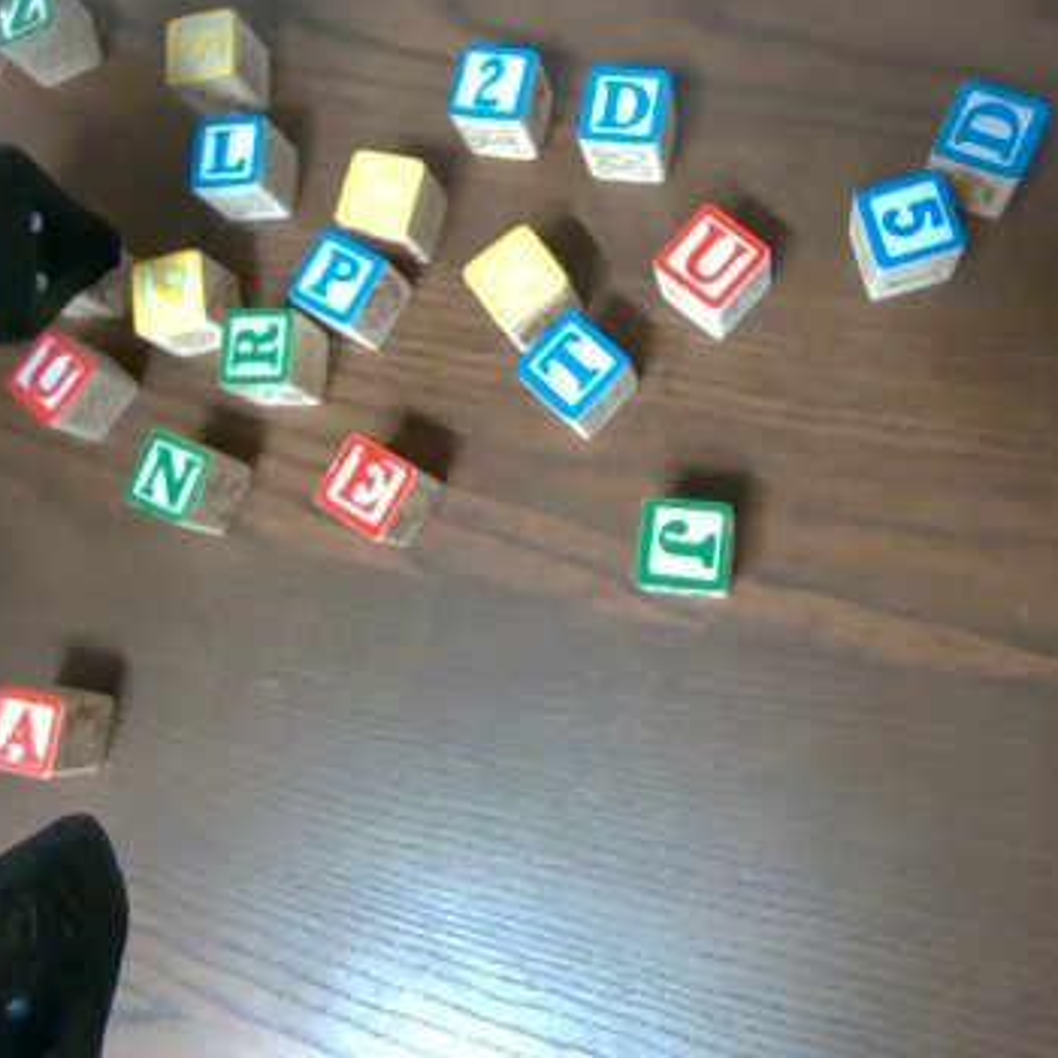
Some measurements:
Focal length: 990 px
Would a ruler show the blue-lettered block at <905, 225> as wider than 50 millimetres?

nope

